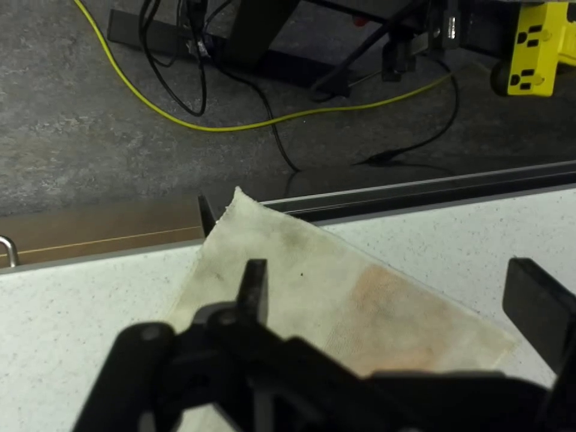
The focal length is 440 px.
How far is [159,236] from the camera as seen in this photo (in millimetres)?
475

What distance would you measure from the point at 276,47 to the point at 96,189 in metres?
0.567

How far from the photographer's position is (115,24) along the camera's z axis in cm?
100.0

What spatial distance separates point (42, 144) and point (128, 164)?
194 millimetres

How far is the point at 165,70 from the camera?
1.074m

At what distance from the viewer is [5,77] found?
40.06 inches

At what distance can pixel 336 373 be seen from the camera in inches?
3.46

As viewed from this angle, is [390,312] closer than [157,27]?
Yes

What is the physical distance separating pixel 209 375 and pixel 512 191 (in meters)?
0.417

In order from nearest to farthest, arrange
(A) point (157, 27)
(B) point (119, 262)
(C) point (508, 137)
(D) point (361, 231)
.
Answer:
(B) point (119, 262), (D) point (361, 231), (A) point (157, 27), (C) point (508, 137)

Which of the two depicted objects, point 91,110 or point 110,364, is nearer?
point 110,364

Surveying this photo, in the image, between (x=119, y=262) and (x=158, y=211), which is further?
(x=158, y=211)

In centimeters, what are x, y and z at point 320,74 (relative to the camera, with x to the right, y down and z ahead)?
(8.2, -35.5, 109.7)

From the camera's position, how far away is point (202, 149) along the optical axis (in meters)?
1.116

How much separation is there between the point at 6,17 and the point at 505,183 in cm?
110.3

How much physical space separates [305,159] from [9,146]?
2.306 ft

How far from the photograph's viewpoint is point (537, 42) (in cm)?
40.1

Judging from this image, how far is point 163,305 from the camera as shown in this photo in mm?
336

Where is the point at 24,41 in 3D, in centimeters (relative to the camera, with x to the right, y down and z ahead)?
(-59.9, -39.8, 101.7)

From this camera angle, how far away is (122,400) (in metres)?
0.088

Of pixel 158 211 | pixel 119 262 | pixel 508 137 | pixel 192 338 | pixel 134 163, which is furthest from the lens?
pixel 508 137

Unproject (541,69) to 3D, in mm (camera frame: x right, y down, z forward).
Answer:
(235, -136, 403)

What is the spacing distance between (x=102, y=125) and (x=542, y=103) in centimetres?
124.3
